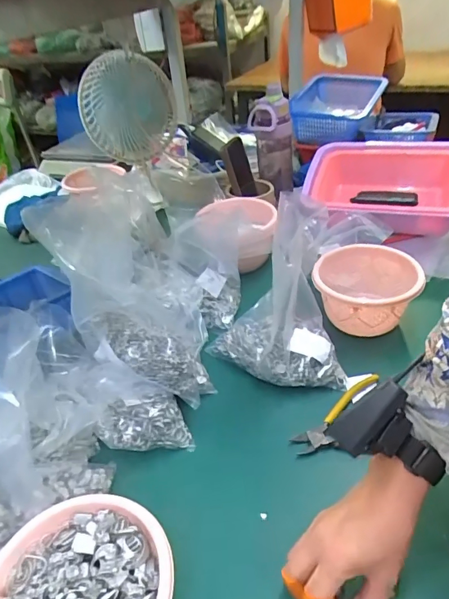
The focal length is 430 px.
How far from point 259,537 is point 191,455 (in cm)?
12.1

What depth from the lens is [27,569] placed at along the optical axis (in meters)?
0.36

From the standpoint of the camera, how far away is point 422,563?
1.318 feet

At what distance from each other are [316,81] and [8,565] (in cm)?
124.5

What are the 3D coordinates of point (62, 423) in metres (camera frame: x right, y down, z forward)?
(-0.183, 0.140, 0.490)

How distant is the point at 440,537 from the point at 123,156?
96.2 centimetres

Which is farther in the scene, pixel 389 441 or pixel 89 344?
pixel 89 344

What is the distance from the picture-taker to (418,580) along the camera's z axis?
0.39 metres

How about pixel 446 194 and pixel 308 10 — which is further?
pixel 308 10

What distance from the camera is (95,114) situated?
931 millimetres

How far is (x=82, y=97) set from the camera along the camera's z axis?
0.92m

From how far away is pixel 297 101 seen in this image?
1.11m

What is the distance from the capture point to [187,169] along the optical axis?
1.11 m

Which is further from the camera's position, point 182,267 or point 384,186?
point 384,186

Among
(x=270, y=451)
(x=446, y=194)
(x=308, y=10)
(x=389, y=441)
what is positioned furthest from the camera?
(x=308, y=10)

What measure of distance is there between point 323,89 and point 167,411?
1032mm

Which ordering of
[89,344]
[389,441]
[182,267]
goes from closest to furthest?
[389,441] → [89,344] → [182,267]

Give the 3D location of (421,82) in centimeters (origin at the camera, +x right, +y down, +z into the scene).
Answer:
(95.0, -104.5, 208.7)

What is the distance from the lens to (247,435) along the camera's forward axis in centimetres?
53.7

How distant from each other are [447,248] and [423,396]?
0.56m

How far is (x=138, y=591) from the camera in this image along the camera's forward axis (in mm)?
339

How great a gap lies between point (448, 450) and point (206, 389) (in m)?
0.32

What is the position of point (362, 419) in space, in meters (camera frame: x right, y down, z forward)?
(0.114, 0.100, 0.359)
